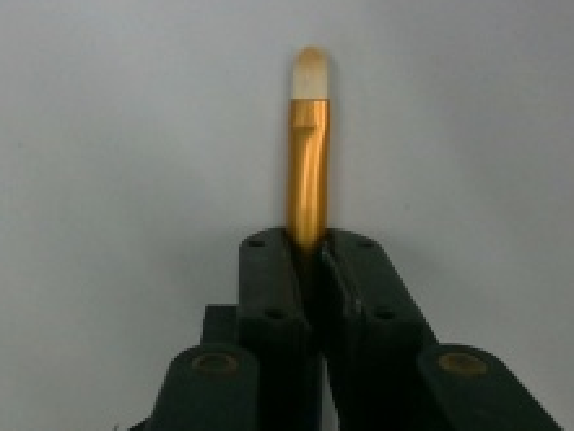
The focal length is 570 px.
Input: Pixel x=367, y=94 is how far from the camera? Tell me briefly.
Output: 10.1 cm from the camera.
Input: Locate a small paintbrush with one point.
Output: x=305, y=164
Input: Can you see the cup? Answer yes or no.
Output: No.
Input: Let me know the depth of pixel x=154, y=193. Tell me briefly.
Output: Estimated at 10.3 cm.
